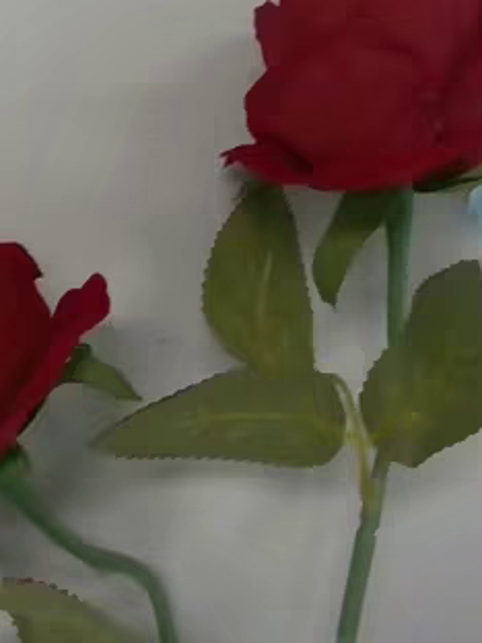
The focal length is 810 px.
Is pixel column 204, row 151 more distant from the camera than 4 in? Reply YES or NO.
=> YES
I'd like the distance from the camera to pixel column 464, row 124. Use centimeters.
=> 18.7 cm
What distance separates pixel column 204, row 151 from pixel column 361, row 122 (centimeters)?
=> 6.3 cm
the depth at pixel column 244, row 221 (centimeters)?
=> 23.7 cm
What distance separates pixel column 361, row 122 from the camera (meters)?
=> 0.188 m
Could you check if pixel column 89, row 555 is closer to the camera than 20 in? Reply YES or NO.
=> YES
